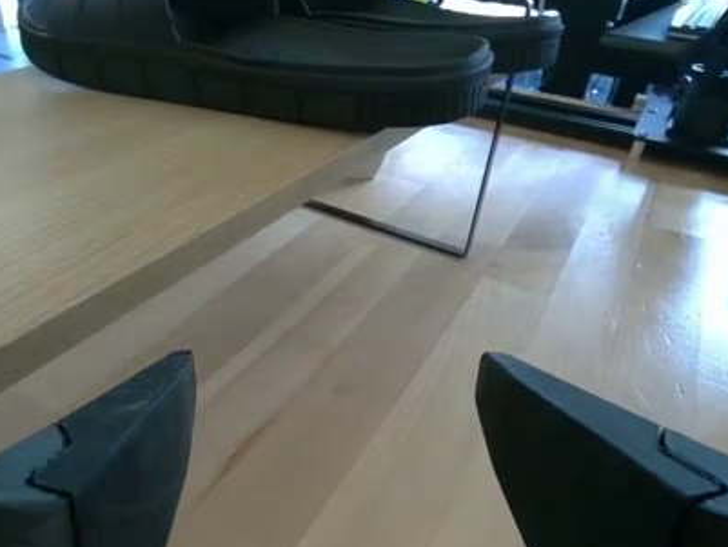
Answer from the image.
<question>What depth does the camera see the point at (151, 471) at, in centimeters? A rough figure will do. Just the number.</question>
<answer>8</answer>
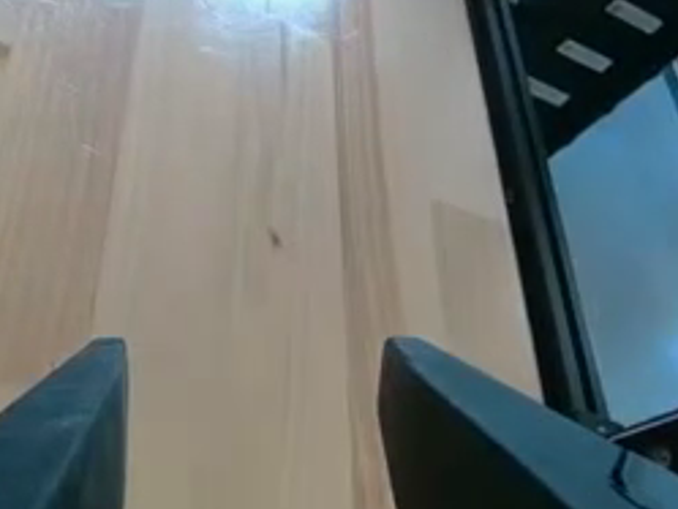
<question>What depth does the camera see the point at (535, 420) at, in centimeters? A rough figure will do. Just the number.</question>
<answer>9</answer>
